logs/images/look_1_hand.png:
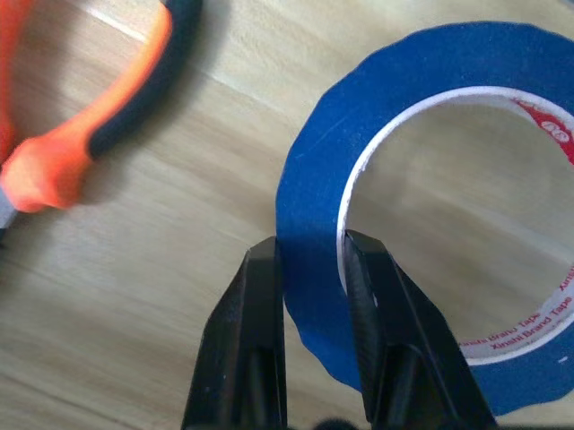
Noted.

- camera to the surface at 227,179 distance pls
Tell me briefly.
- Roughly 5.2 inches from the viewpoint.
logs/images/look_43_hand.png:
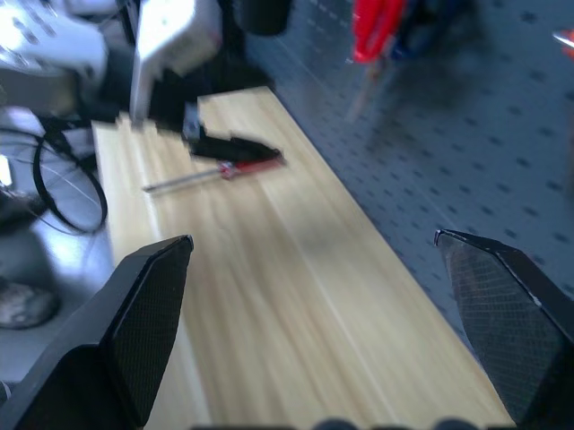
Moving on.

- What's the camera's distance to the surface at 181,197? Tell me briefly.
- Roughly 17.0 inches from the viewpoint.
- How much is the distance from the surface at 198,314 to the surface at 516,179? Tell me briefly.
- Straight line: 11.3 inches.
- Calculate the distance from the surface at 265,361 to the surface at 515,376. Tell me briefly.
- The distance is about 10.7 inches.
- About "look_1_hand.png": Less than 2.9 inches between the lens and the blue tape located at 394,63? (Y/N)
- N
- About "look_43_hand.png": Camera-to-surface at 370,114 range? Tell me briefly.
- Close to 14.5 inches.
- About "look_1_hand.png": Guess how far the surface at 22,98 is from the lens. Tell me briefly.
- Around 4.6 inches.
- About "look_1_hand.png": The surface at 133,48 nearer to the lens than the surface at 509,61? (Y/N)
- N
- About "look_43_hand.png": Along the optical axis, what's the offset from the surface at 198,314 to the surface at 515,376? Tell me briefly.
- Depth difference is -10.5 inches.
